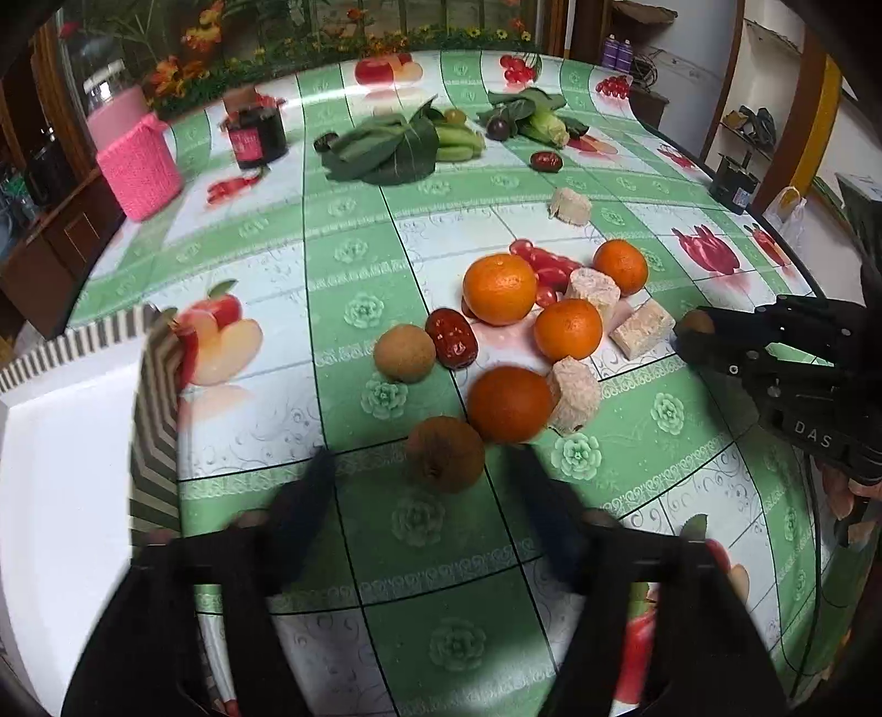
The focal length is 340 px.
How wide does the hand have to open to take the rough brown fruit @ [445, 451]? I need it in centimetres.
2.4 cm
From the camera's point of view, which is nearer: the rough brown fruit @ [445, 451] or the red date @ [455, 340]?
the rough brown fruit
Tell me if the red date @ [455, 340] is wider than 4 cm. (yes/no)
no
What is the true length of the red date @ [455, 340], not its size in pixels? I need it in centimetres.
2.7 cm
